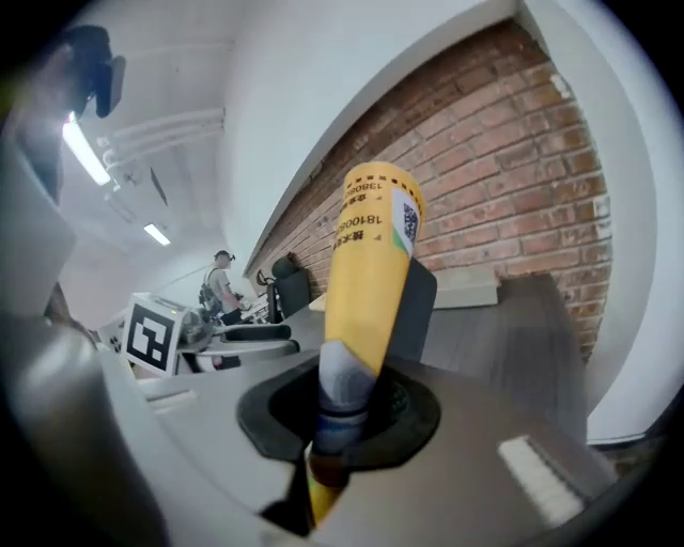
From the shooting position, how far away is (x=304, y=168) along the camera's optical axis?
650 millimetres

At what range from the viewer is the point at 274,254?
5.700 ft

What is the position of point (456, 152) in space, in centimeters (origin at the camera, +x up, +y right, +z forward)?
(33.7, 31.8, 34.4)

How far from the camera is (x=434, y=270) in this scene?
1.813 feet

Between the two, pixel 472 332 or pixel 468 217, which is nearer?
pixel 472 332

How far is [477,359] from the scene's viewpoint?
23.1 centimetres

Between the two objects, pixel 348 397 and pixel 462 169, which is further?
pixel 462 169

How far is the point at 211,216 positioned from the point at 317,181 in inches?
163.63

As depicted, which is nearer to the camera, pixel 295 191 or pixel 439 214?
pixel 439 214

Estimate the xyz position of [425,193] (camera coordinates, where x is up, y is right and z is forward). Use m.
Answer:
(0.249, 0.262, 0.466)

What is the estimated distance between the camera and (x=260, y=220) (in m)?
1.245

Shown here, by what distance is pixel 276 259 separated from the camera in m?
1.731

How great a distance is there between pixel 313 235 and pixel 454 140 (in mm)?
867

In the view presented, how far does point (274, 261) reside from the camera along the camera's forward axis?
183.4cm

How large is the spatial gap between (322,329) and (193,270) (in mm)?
4771

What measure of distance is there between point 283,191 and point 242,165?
75.9 cm

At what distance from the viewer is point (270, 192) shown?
2.988 feet
